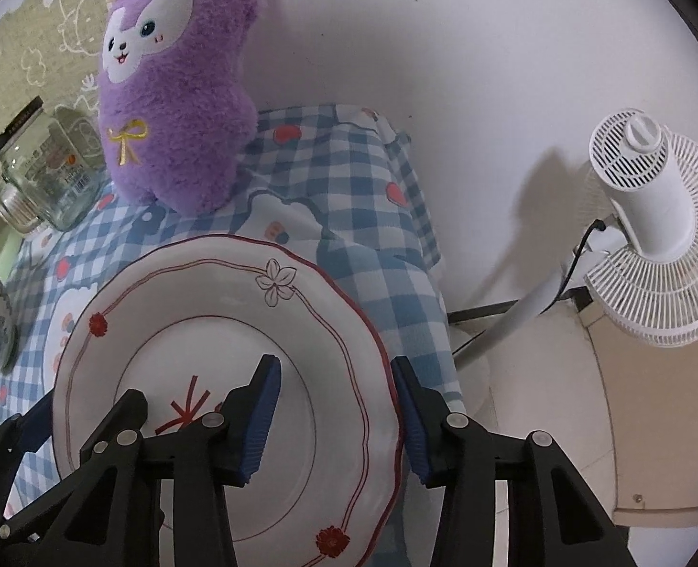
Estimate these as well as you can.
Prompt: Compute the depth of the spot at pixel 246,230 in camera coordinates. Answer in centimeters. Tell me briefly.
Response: The distance from the camera to the spot at pixel 246,230 is 17.0cm.

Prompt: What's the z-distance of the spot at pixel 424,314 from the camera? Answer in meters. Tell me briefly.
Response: The spot at pixel 424,314 appears at a camera distance of 0.135m.

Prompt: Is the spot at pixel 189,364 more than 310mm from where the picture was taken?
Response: no

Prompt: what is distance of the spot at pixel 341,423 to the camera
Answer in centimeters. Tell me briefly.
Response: From where the picture was taken, the spot at pixel 341,423 is about 10.0cm away.

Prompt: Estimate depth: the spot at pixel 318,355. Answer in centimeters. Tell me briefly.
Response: The distance from the camera to the spot at pixel 318,355 is 11.4cm.

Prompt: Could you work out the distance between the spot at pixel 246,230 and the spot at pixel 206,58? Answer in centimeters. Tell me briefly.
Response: The 3D distance between the spot at pixel 246,230 and the spot at pixel 206,58 comes to 11.0cm.

